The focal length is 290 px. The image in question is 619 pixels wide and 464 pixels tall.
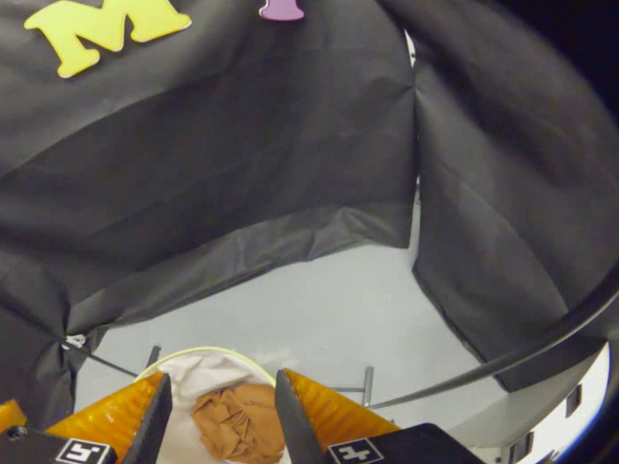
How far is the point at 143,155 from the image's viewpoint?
70.9cm

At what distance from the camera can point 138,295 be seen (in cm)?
127.1

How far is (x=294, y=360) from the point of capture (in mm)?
943

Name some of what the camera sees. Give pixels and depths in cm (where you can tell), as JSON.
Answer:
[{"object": "brown clothes", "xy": [240, 422]}, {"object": "grey floor", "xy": [327, 319], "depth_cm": 101.8}, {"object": "hamper", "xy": [185, 461]}]

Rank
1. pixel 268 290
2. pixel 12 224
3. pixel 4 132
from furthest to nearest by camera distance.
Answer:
pixel 268 290 → pixel 12 224 → pixel 4 132

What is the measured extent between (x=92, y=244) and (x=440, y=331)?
1.344m

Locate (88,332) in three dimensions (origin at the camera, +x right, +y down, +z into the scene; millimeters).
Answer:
(-1404, 740, 1326)

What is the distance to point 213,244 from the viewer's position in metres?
1.187

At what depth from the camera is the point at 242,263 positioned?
1.229m

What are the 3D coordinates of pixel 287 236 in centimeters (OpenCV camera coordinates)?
(-9.0, 1.9, 118.5)

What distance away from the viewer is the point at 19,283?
0.745 meters

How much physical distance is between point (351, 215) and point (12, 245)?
4.480ft

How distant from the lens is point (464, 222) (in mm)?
736

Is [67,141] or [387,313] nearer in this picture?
[67,141]

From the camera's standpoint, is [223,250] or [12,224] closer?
[12,224]

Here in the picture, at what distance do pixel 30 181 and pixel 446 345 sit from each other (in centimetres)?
148.4

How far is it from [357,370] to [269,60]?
1104 mm

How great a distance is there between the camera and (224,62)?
608 mm
